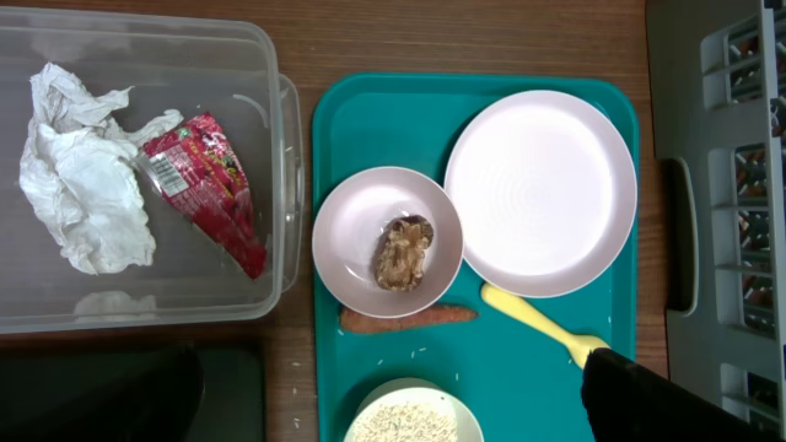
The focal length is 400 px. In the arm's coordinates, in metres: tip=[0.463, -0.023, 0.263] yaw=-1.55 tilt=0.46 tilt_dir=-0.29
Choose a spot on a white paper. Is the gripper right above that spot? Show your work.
White paper: pixel (77, 182)
Going straight down, the gripper lands at: (349, 255)
Error right in the image ≈ -0.200 m
Error up in the image ≈ 0.057 m
Image right, in the arm's axes = (cos(yaw), sin(yaw)) = (cos(-1.55), sin(-1.55)) = (0.021, -1.000)
Image up, in the arm's axes = (-sin(yaw), cos(yaw)) = (1.000, 0.021)
Move = error right · image right + error up · image up = -0.200 · (0.021, -1.000) + 0.057 · (1.000, 0.021) = (0.053, 0.201) m
New position = tip + move = (0.463, -0.023) + (0.053, 0.201) = (0.516, 0.178) m
Length of the move = √(0.053² + 0.201²) = 0.208 m
Lined up (within 0.02 m)? 0.208 ≥ 0.02, so no
